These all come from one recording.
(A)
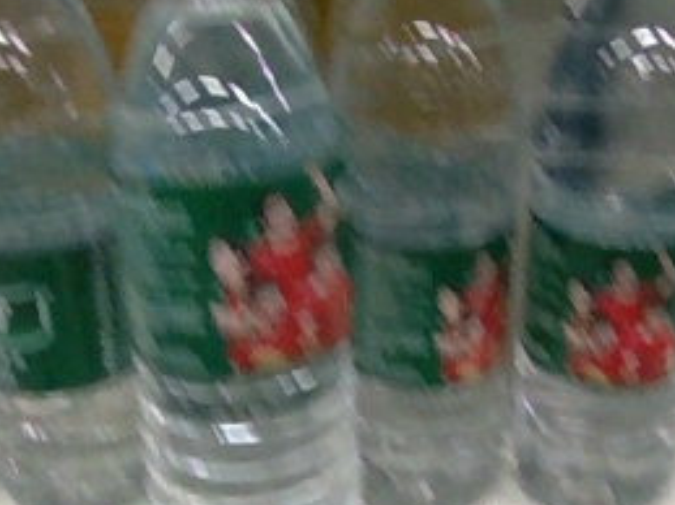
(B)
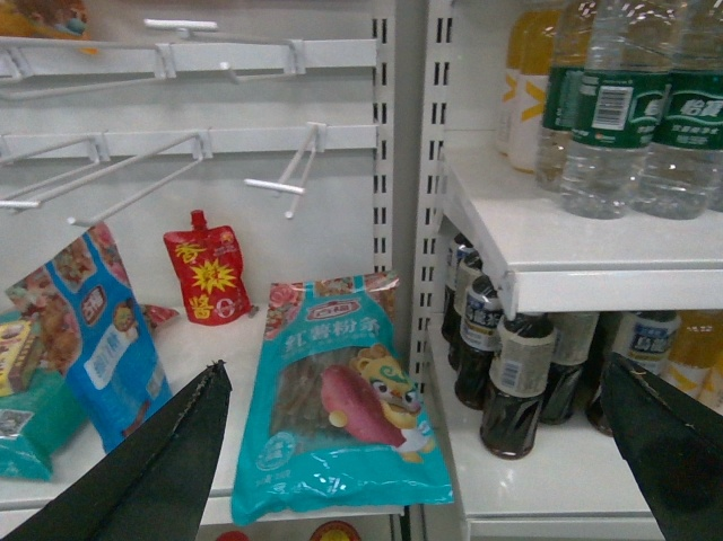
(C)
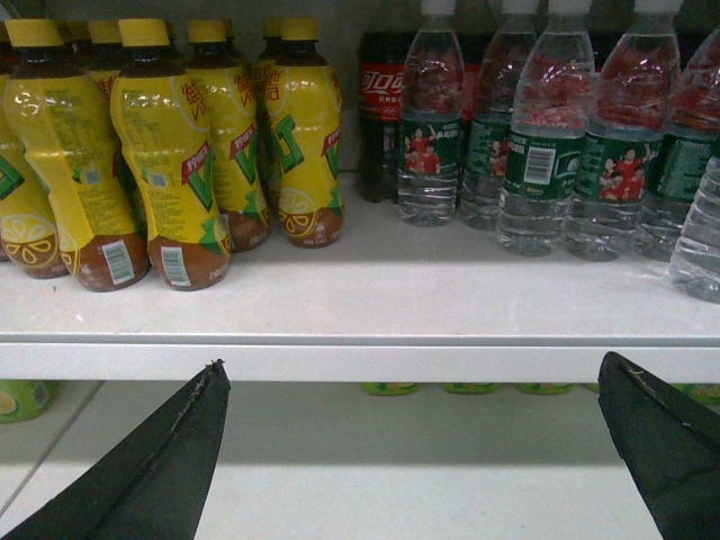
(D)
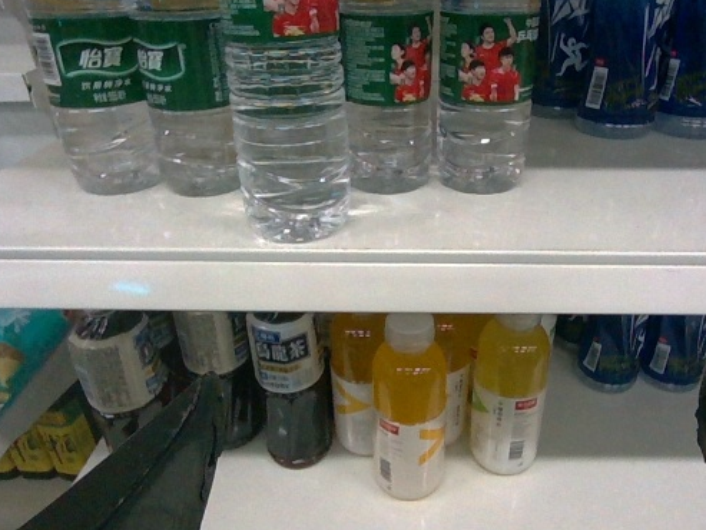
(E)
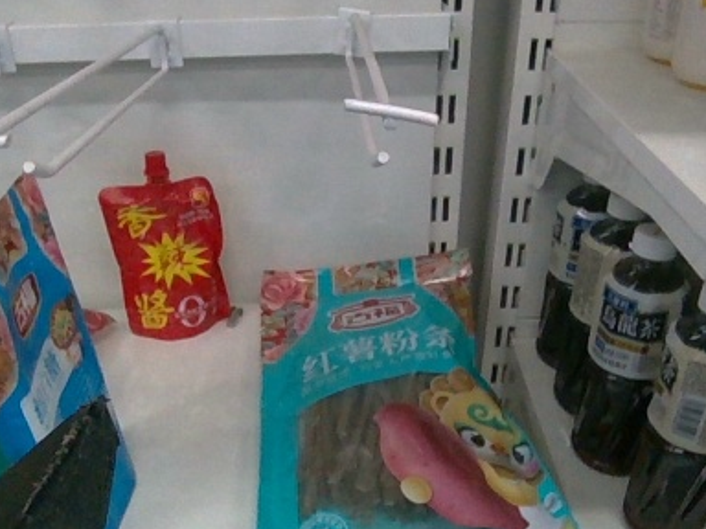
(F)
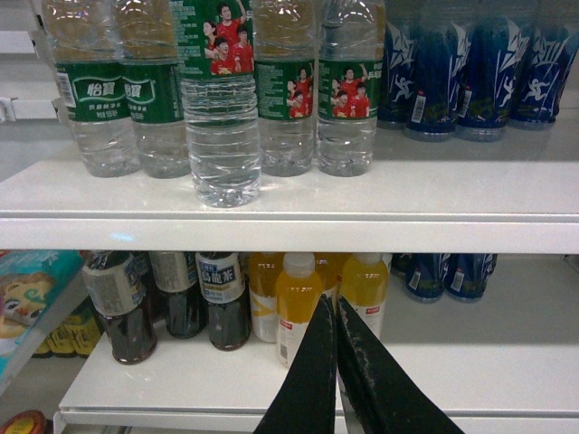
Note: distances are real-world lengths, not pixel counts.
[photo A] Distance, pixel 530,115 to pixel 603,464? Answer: around 5.1in
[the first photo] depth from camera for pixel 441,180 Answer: around 12.8in
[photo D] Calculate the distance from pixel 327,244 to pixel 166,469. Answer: around 10.2in
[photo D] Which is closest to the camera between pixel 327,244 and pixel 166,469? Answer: pixel 166,469
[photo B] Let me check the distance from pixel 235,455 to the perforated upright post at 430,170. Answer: around 17.4in
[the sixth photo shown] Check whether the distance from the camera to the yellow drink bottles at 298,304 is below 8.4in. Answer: no
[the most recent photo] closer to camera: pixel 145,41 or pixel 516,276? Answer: pixel 145,41
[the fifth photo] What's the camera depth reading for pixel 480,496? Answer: around 17.9in
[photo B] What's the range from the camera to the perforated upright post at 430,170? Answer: around 25.4in
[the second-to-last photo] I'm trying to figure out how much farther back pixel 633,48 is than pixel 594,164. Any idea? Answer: around 4.3in
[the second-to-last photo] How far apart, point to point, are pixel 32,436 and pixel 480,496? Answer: around 10.4in
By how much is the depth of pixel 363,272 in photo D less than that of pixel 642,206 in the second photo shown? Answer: 3.2in
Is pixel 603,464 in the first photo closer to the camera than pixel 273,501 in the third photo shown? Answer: yes
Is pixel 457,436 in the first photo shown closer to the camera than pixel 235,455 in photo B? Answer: yes
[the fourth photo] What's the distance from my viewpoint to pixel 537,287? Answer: around 12.5in
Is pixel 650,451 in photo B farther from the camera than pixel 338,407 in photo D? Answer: no
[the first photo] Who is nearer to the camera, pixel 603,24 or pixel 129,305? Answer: pixel 129,305
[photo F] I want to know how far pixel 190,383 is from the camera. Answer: around 20.0in
